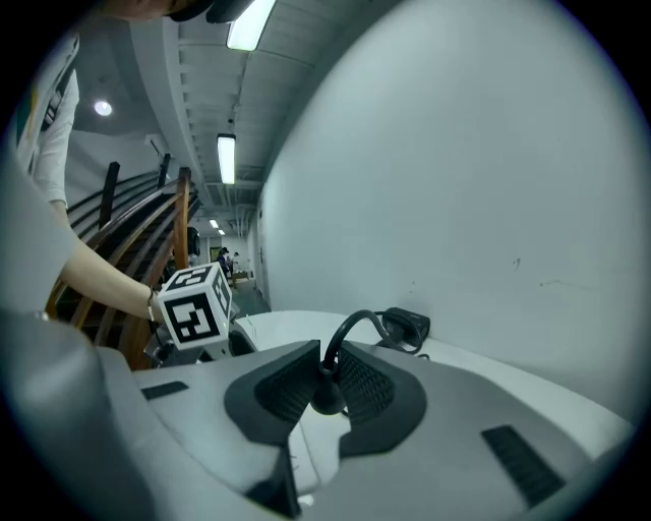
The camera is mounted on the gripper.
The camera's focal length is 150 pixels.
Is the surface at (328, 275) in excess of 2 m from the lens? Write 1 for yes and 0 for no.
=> 0
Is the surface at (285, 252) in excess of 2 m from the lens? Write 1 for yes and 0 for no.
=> 0
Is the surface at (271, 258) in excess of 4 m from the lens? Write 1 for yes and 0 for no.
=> 0
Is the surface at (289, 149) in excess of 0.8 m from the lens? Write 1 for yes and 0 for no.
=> 1
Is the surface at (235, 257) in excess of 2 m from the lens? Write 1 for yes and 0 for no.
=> 1
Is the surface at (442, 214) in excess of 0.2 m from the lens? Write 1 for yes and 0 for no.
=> 1
